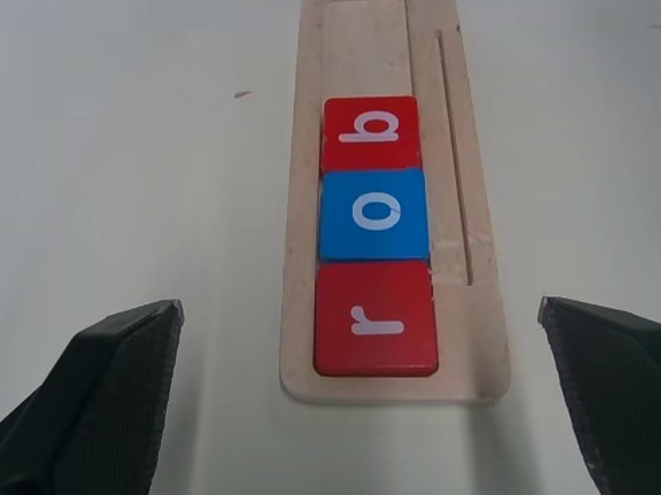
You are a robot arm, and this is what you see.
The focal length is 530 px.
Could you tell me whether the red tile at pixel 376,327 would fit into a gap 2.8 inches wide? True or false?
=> True
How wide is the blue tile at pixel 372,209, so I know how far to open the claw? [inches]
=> Around 1.2 inches
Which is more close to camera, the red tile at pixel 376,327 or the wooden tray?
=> The red tile
